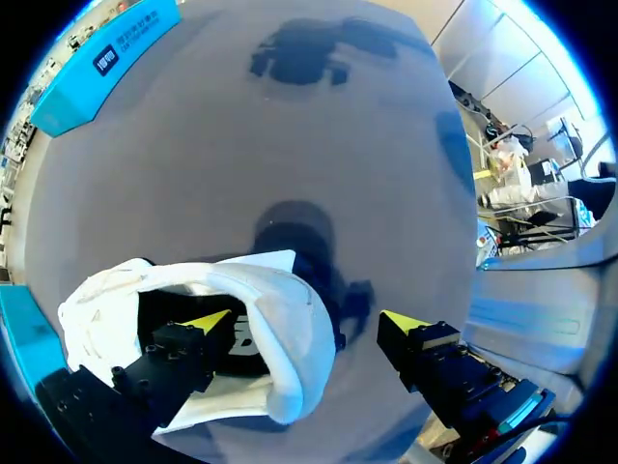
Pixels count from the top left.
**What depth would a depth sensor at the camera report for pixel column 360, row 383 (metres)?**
Pixel column 360, row 383 sits about 0.165 metres away.

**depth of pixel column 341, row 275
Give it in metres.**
Its depth is about 0.176 metres.

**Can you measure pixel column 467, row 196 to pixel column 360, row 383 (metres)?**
approx 0.260 metres

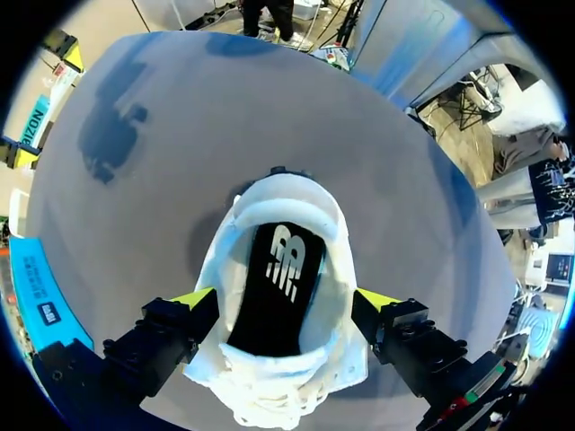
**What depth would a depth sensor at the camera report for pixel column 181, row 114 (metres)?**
Pixel column 181, row 114 sits about 0.193 metres away.

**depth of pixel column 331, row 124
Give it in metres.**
Its depth is about 0.203 metres.

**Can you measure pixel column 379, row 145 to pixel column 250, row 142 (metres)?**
approx 0.158 metres

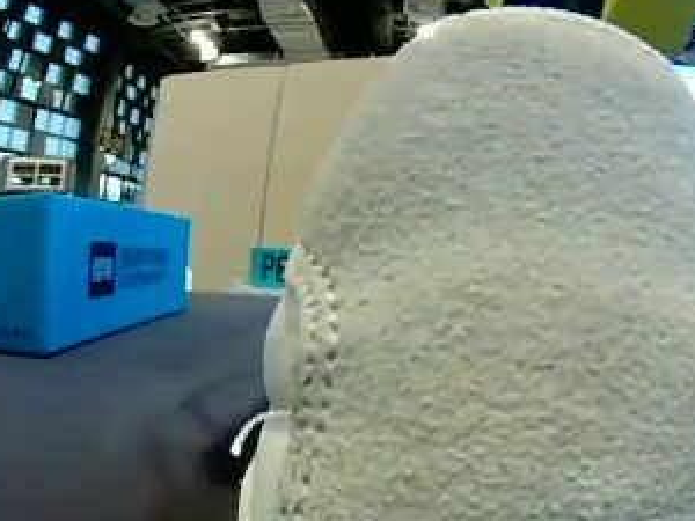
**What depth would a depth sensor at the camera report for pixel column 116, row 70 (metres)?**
Pixel column 116, row 70 sits about 5.893 metres away.

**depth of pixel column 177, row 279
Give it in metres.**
Its depth is about 0.693 metres.

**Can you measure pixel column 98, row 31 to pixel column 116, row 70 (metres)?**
approx 0.680 metres

